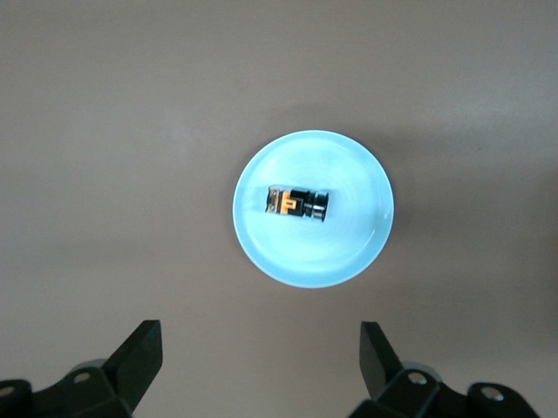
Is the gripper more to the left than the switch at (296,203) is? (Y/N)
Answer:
Y
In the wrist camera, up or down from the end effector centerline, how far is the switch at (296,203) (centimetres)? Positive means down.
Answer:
-5.4
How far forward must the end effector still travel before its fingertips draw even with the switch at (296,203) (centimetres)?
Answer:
21.0
